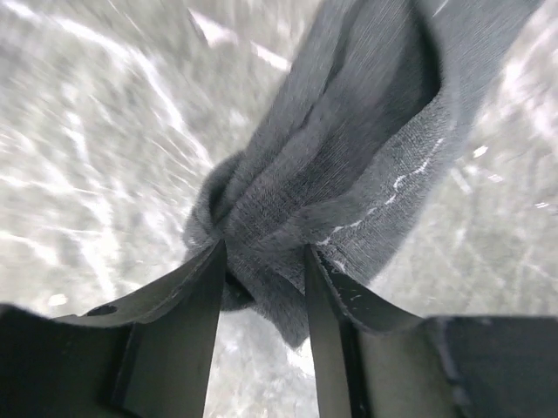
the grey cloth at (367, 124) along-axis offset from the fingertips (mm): 71
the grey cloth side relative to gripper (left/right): right
